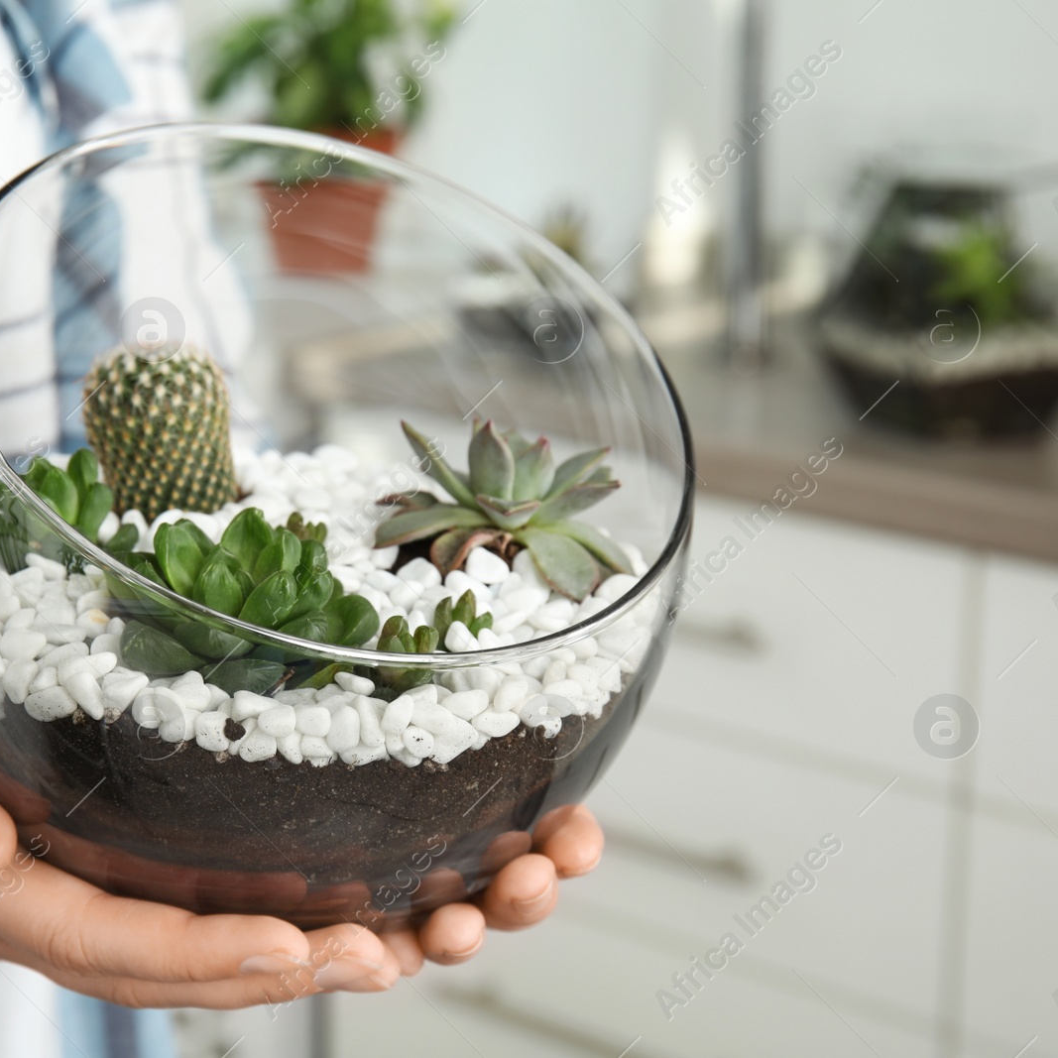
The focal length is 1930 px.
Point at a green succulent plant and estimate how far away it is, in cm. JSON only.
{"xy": [241, 594], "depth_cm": 45.2}
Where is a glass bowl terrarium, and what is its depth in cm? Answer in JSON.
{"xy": [272, 531], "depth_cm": 47.5}
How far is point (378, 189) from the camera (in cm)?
58.6
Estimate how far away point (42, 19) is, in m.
0.674
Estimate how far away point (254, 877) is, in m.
0.478
